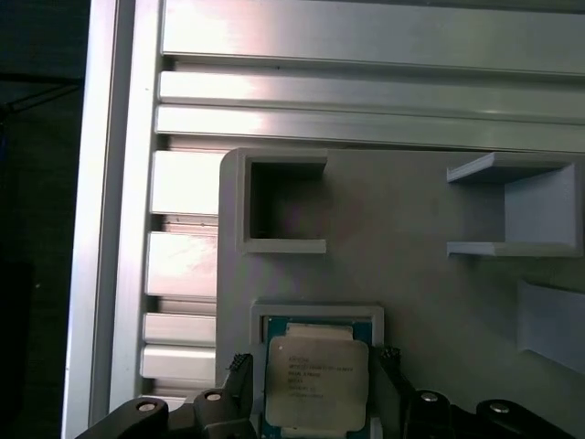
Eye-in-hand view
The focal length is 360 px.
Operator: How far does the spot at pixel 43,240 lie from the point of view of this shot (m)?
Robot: approx. 1.017 m
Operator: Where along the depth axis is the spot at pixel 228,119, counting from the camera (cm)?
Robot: approx. 17.9 cm
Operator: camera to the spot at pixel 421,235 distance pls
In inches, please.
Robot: approx. 6.7 in
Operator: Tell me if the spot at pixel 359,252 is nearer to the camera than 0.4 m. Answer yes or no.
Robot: yes
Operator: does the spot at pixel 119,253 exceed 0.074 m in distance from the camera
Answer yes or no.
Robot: yes
